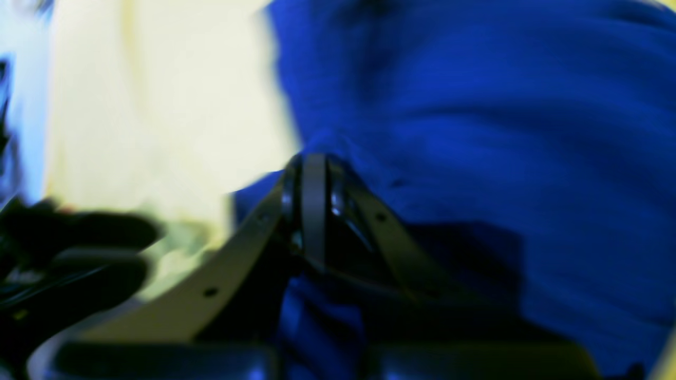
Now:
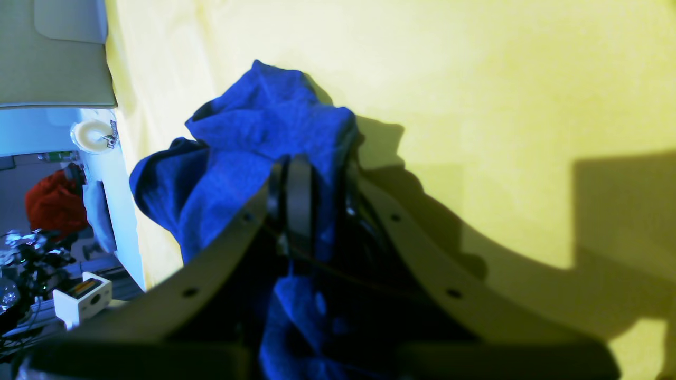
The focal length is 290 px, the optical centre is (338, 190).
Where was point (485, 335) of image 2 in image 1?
on the gripper
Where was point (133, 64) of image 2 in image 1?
out of view
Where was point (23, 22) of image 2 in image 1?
out of view
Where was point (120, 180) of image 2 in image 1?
[30, 32]
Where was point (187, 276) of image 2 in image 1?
on the gripper
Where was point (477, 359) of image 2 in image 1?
on the gripper
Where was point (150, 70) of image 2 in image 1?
out of view
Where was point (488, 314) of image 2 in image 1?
on the gripper
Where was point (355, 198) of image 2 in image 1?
on the gripper
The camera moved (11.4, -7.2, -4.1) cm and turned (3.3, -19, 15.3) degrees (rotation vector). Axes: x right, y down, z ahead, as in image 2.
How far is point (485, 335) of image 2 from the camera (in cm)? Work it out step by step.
In image 1: it moves with the camera, so can't triangulate
Estimated depth ≈ 4.9 cm
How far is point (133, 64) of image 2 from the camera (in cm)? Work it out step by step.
In image 1: out of view, so can't triangulate
Estimated depth ≈ 35.2 cm
